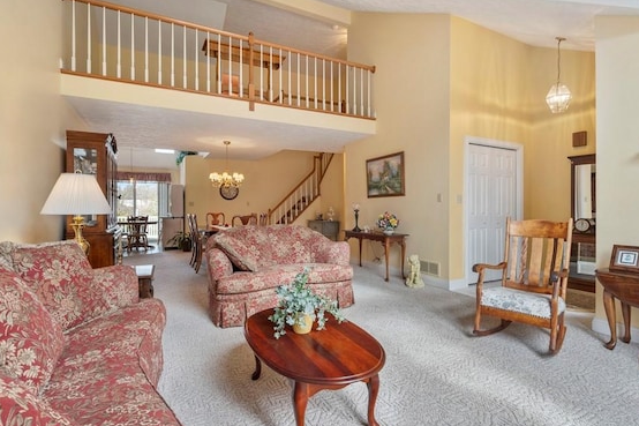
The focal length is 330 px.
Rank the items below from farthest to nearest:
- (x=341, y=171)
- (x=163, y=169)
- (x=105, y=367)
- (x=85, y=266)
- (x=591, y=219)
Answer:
(x=163, y=169) > (x=341, y=171) > (x=591, y=219) > (x=85, y=266) > (x=105, y=367)

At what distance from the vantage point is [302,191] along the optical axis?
8988mm

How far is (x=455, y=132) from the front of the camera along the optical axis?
442 cm

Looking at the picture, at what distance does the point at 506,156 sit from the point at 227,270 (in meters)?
4.39

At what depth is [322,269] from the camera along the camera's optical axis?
3.61m

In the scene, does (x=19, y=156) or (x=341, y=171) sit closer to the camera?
(x=19, y=156)

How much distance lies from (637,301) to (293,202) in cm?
727

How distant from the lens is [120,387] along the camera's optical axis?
128 centimetres

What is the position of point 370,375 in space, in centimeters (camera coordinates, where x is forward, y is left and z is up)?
(147, -23, -71)

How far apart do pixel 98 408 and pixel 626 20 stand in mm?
4371

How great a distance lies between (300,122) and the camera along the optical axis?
511cm

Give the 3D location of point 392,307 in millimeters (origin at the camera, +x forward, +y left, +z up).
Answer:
(3690, -812, -1044)

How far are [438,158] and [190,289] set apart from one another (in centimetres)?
385

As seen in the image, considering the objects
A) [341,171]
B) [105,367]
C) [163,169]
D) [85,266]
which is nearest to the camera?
[105,367]

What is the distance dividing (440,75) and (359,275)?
3185mm

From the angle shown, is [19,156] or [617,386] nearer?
[617,386]

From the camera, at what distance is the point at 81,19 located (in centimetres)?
476

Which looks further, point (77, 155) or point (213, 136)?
point (213, 136)

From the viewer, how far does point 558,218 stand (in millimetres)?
4999

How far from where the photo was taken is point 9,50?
7.63 feet

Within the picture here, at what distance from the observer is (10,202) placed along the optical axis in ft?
7.81

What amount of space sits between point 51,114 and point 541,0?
4.77m

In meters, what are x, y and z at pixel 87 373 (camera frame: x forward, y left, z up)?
(1.38, 0.95, -0.65)
